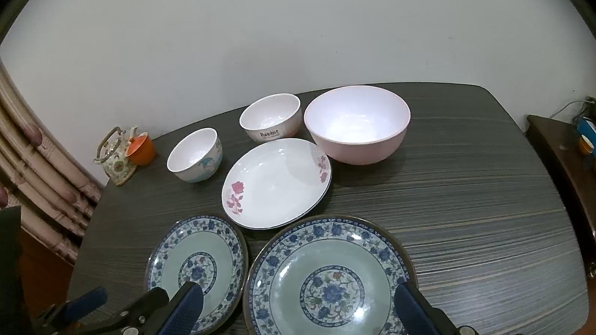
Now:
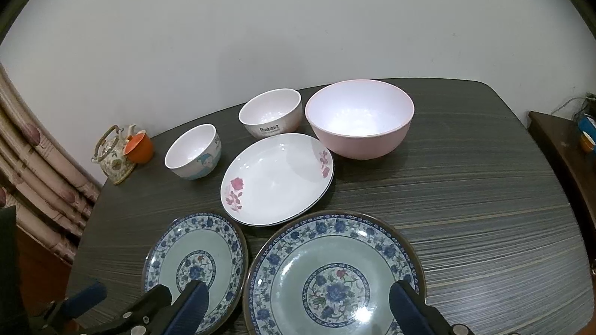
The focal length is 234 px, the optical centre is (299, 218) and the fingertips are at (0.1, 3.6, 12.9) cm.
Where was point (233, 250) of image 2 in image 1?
[233, 252]
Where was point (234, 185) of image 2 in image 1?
[234, 189]
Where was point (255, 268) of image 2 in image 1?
[255, 269]
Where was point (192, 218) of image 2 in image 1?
[194, 220]
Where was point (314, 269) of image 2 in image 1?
[312, 271]
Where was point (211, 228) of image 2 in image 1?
[213, 230]
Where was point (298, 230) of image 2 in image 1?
[297, 233]
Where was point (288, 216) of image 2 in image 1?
[287, 219]
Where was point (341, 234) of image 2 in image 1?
[338, 237]
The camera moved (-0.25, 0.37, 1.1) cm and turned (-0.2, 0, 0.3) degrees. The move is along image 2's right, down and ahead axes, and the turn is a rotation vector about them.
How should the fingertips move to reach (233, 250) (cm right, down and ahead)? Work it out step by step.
Same point in image 1: (233, 252)
Lens distortion: small
With the camera's turn undone = (233, 252) rotated by (0.2, 0, -0.3) degrees = (233, 252)
Shift in y = 252 − 250 = 2 px, too small to triangulate
Depth ≈ 29.5 cm
Right of the camera ≈ -8.7 cm
Down from the camera ≈ 4.2 cm
Offset = (right, down, depth) − fingertips = (-8.7, 4.2, 29.5) − (0.1, 3.6, 12.9) = (-8.8, 0.6, 16.6) cm
Between the fingers? no
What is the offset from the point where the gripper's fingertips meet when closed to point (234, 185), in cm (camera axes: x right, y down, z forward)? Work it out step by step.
Same point in image 1: (234, 189)
Lens distortion: small
With the camera's turn undone = (234, 189) rotated by (0.2, 0, -0.3) degrees = (234, 189)
Shift in y = 189 − 185 = 4 px, too small to triangulate
Depth ≈ 35.2 cm
Right of the camera ≈ -10.3 cm
Down from the camera ≈ -5.1 cm
Offset = (right, down, depth) − fingertips = (-10.3, -5.1, 35.2) − (0.1, 3.6, 12.9) = (-10.4, -8.7, 22.3) cm
Between the fingers? no
